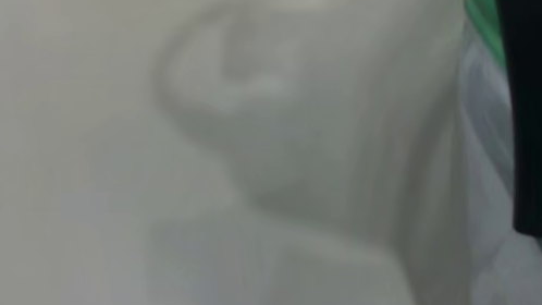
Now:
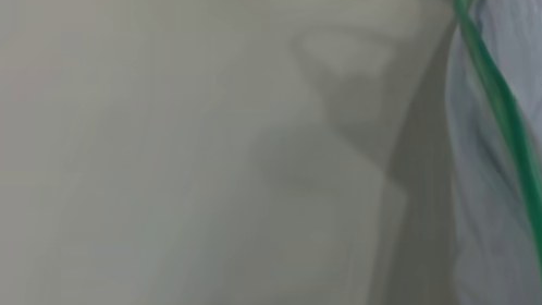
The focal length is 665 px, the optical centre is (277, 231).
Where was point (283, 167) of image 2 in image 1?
[106, 179]
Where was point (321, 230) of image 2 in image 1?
[174, 257]
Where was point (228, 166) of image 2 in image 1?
[33, 197]
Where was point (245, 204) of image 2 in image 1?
[68, 246]
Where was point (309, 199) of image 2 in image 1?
[150, 217]
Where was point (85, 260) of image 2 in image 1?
out of view
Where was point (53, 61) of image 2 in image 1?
out of view
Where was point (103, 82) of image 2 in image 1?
out of view
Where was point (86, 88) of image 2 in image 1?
out of view
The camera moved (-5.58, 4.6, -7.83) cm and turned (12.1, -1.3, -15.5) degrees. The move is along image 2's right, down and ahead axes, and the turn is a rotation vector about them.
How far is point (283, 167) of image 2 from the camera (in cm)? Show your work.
In image 1: (106, 179)
Lens distortion: small
With the camera's turn undone = (106, 179) rotated by (-12.1, 1.3, 15.5) degrees = (123, 276)
Parallax in x = 123 - 283 = -160 px
Pixels from centre = 123 - 277 = -154 px
Depth = (focal length × move right - pixels from centre × move ahead) / parallax = (665 × (-5.58) - (-154) × (-7.83)) / (-160) = (-3710.7 - 1205.82) / (-160) = -4916.52 / (-160) = 30.7 cm
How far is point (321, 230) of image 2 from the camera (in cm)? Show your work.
In image 1: (174, 257)
Lens distortion: small
With the camera's turn undone = (174, 257) rotated by (-12.1, 1.3, 15.5) degrees = (164, 371)
Parallax in x = 164 - 321 = -157 px
Pixels from centre = 164 - 277 = -113 px
Depth = (focal length × move right - pixels from centre × move ahead) / parallax = (665 × (-5.58) - (-113) × (-7.83)) / (-157) = (-3710.7 - 884.79) / (-157) = -4595.49 / (-157) = 29.3 cm
